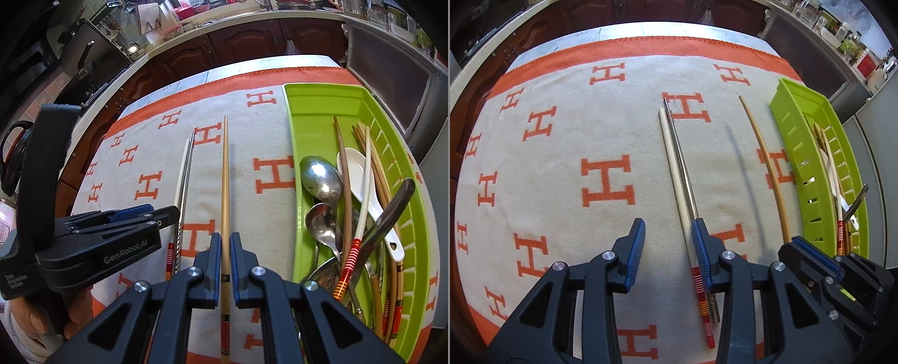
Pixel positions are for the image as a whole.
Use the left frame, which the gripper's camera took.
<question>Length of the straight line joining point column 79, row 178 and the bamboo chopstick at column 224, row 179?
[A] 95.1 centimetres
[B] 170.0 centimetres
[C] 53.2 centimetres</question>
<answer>[C] 53.2 centimetres</answer>
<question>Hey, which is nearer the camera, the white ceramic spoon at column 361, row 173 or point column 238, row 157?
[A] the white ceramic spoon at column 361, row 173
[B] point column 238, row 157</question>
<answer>[A] the white ceramic spoon at column 361, row 173</answer>
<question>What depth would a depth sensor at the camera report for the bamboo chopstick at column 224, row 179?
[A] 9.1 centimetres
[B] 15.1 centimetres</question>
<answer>[B] 15.1 centimetres</answer>
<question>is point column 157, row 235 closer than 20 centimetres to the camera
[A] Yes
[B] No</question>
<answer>[A] Yes</answer>
